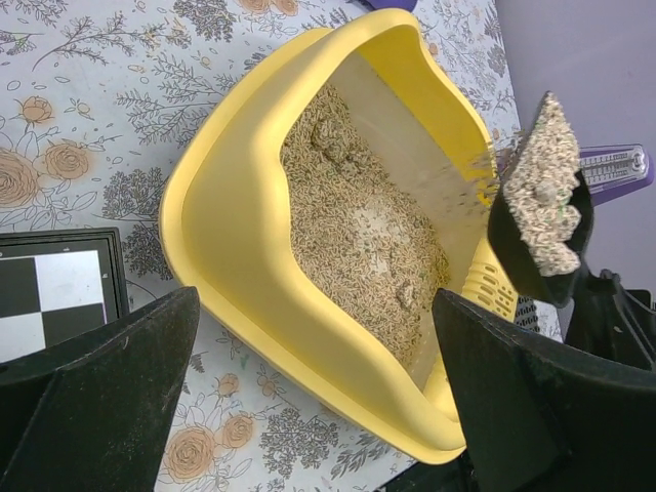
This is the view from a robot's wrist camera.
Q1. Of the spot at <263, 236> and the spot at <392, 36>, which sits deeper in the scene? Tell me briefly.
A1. The spot at <392, 36> lies farther out.

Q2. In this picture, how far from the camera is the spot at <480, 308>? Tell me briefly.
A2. I'd say 11.8 centimeters.

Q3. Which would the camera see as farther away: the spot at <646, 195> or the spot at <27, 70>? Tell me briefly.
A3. The spot at <646, 195>, I'd say.

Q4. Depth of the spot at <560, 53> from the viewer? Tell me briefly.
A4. I'd say 67.5 centimeters.

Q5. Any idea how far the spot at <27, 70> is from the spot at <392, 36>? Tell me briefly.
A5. They're about 26.6 centimeters apart.

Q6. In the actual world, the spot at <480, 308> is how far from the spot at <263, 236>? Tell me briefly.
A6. approx 12.2 centimeters

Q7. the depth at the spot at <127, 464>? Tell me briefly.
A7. 9.5 centimeters.

